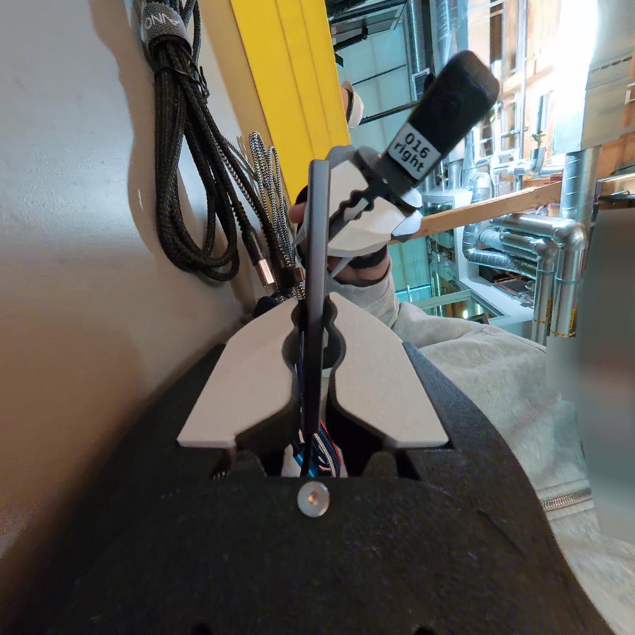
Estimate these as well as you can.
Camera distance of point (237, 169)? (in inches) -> Maybe 5.6 in.
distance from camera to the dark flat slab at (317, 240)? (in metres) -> Roughly 0.109 m.
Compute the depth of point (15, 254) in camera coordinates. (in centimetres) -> Approximately 6.1 cm.
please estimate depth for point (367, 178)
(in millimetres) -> Around 215 mm.
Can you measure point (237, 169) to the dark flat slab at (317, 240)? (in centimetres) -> Straight line: 7.1 cm.
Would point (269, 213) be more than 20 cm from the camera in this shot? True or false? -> true
